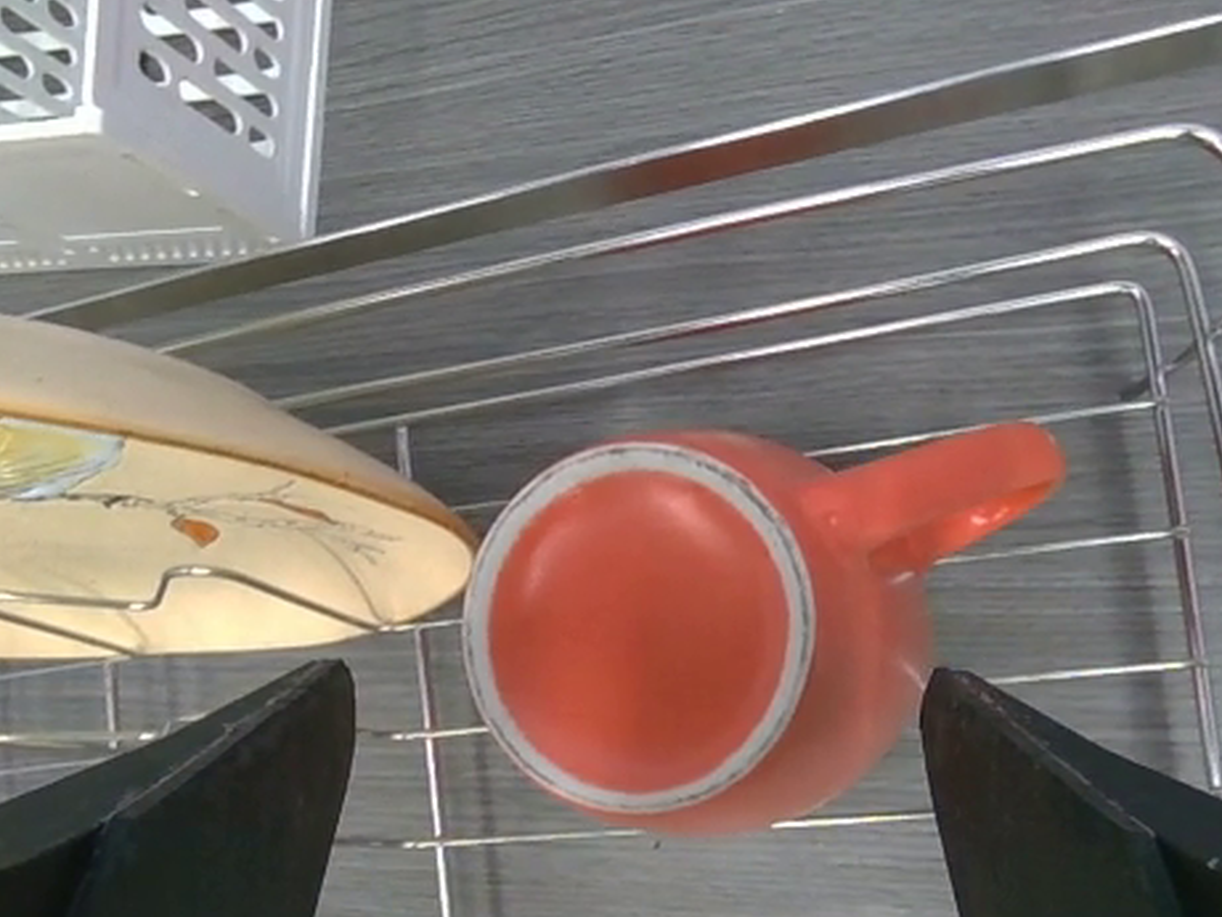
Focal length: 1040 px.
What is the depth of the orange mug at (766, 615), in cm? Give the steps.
True size ≈ 6.2 cm
Endpoints: (761, 441), (772, 822)
Size in pixels = sqrt((772 - 761)^2 + (822 - 441)^2) = 381 px
Distance from the camera = focal length * true size / size in pixels = 1040 * 6.2 / 381 = 16.9 cm
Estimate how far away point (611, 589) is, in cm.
16.0
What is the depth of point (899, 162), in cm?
27.7
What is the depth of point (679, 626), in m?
0.156
